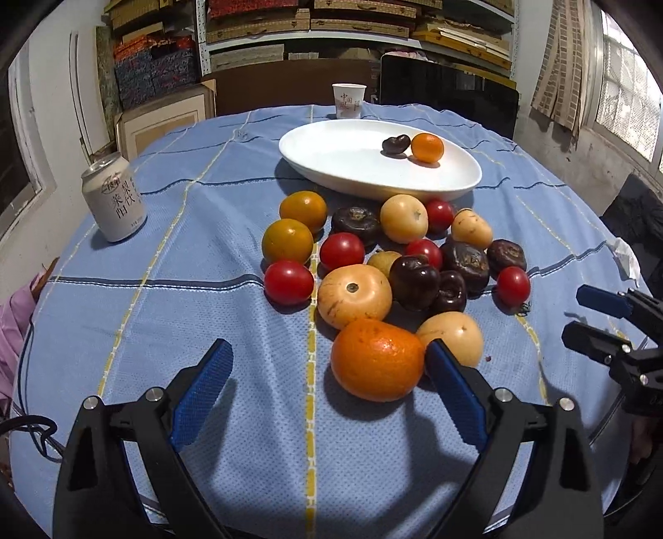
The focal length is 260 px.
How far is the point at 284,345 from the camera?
0.145m

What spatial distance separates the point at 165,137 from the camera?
0.477m

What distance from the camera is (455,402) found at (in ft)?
0.248

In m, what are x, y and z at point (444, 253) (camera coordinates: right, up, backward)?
(0.087, 0.015, -0.178)

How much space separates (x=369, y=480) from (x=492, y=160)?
48.1cm

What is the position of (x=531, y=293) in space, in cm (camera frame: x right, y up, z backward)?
(17.6, -1.7, -16.9)

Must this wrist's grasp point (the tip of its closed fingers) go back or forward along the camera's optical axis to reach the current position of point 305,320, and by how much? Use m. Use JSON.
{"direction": "forward", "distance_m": 0.029}

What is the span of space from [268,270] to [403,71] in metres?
1.380

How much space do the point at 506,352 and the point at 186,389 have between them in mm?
183

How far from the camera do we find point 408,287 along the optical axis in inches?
5.46

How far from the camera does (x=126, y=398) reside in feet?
0.364

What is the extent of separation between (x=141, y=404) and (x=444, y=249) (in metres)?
0.202

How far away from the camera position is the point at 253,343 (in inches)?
5.62

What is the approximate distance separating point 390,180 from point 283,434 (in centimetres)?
26.7

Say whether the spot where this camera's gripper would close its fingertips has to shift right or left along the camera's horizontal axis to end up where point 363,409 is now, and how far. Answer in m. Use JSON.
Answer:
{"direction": "right", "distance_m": 0.019}

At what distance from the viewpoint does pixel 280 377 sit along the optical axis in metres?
0.131

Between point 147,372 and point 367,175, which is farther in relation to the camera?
point 367,175

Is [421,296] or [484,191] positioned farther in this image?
[484,191]

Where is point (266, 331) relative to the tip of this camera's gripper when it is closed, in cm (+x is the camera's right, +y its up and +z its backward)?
(-3.7, 0.0, -1.7)

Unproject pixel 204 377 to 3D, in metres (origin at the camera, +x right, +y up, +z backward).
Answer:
(-0.046, -0.039, -0.082)

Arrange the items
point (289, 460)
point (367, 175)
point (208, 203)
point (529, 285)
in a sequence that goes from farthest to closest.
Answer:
point (367, 175), point (208, 203), point (529, 285), point (289, 460)

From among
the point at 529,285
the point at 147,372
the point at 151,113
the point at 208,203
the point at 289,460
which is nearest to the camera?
the point at 289,460

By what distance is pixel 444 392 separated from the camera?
0.086m

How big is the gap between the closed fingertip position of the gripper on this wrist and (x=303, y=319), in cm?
3.3

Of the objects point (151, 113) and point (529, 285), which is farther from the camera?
point (151, 113)

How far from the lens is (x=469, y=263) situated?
0.169 metres

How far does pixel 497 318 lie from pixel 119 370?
27.4 cm
